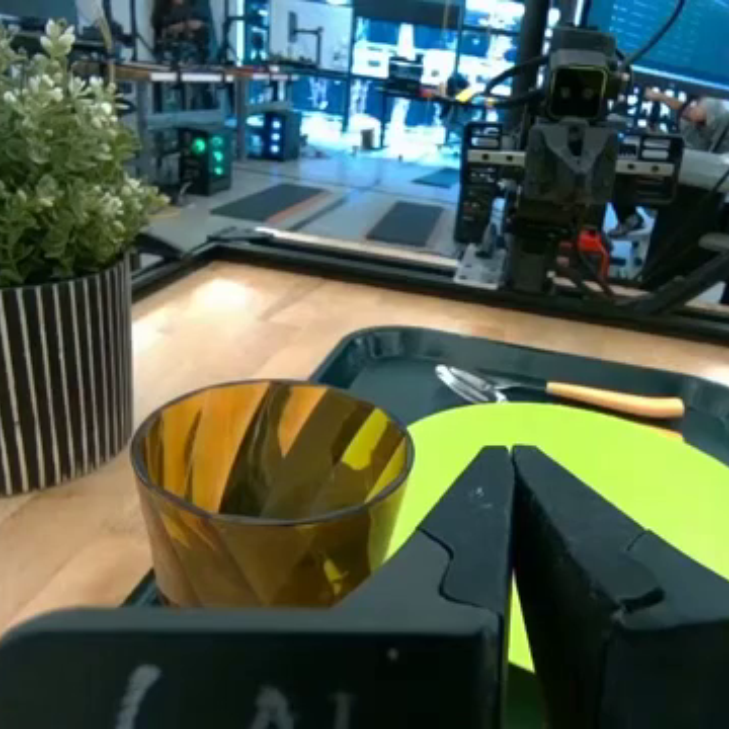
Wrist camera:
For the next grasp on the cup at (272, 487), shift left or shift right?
left
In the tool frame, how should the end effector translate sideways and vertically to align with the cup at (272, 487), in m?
left 0.080 and down 0.078
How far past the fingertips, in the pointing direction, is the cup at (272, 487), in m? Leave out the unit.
0.135
